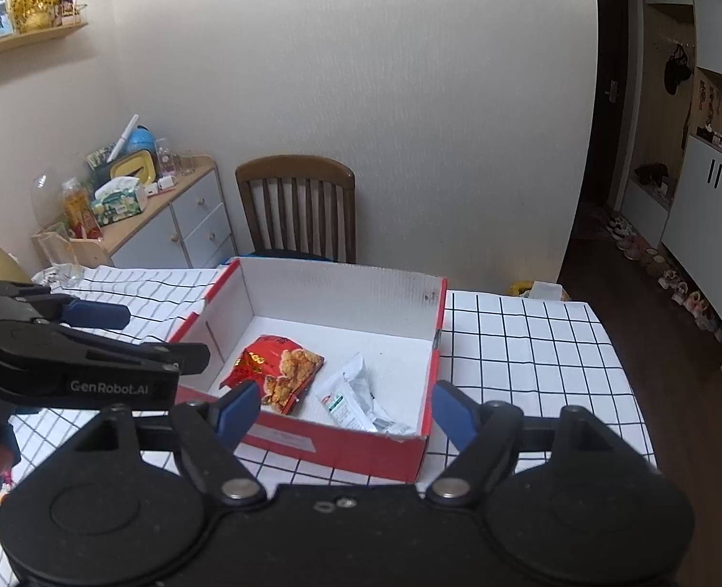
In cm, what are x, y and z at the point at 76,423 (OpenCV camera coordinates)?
(-40.3, 18.3, 36.1)

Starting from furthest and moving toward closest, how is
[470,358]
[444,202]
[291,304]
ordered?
[444,202] → [291,304] → [470,358]

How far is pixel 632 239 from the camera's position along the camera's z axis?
1.996m

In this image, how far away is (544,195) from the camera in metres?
1.074

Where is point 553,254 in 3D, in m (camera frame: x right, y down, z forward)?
(0.727, -0.150, 1.207)

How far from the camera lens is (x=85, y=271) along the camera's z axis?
668 mm

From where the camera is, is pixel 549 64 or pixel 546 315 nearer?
pixel 546 315

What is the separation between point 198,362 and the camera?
0.615 ft

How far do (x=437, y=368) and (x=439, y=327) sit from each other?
5.4cm

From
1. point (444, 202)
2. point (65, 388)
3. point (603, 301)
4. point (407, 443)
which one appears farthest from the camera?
point (603, 301)

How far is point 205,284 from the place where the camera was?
0.591 metres

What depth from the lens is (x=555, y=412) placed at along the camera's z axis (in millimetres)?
370

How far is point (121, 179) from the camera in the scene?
0.815 meters

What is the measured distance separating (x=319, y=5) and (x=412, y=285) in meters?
0.930

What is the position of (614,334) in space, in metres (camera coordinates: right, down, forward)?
(1.273, 0.196, 1.446)

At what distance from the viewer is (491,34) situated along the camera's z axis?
78.2cm

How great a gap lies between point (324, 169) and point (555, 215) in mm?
812

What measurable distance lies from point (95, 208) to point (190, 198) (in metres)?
0.323

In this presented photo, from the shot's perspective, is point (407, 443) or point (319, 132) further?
point (319, 132)

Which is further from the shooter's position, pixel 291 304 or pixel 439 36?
pixel 439 36

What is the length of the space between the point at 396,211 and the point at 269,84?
610 mm

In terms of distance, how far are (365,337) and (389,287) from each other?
0.088 metres

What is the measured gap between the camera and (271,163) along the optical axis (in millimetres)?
1100
